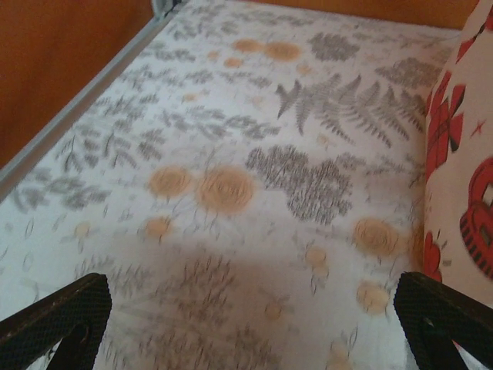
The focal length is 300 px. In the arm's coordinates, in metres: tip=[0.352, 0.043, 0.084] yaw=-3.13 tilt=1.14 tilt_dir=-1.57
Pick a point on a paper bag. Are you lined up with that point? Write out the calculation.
Paper bag: pixel (459, 173)
Going straight down, the gripper lands at: (248, 341)
Offset right in the picture ~ 0.106 m
Offset up in the picture ~ 0.065 m
Picture right, in the arm's axes = (cos(yaw), sin(yaw)) = (cos(-3.13), sin(-3.13)) = (-1.000, -0.012)
Picture up, in the arm's axes = (-sin(yaw), cos(yaw)) = (0.012, -1.000)
Move = offset right * picture right + offset up * picture up = 0.106 * (-1.000, -0.012) + 0.065 * (0.012, -1.000) = (-0.105, -0.066) m
Goal = tip + move = (0.352, 0.043) + (-0.105, -0.066) = (0.247, -0.023) m
Length of the move = sqrt((-0.105)**2 + (-0.066)**2) = 0.124 m
Lined up (within 0.02 m)? 0.124 >= 0.02, so no
